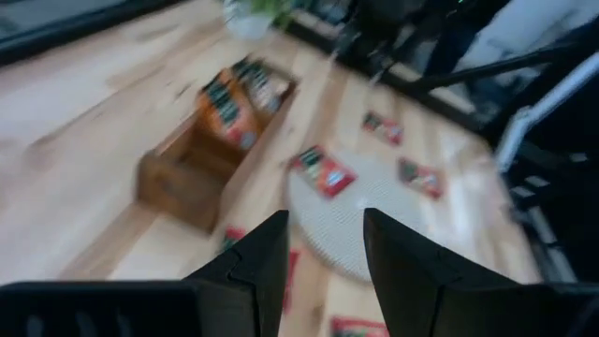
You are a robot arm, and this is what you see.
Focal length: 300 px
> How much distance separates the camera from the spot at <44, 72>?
33.3 cm
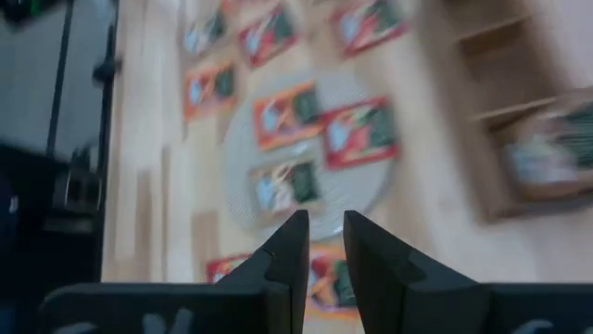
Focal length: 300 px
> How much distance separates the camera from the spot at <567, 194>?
20.4 cm
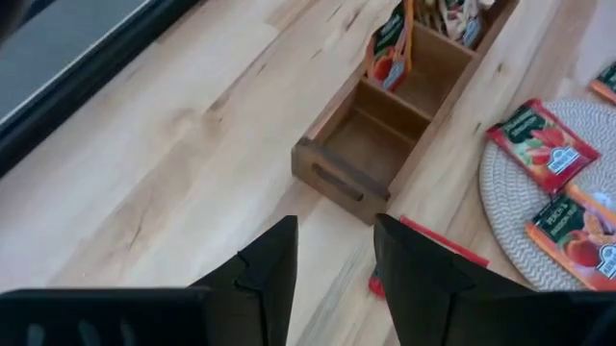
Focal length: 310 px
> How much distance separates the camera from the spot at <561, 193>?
25.4 cm
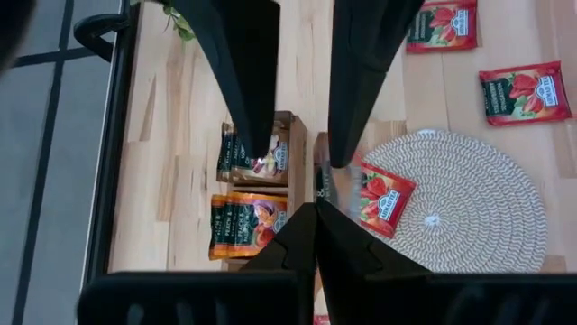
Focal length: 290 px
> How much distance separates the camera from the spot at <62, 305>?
143.8 cm
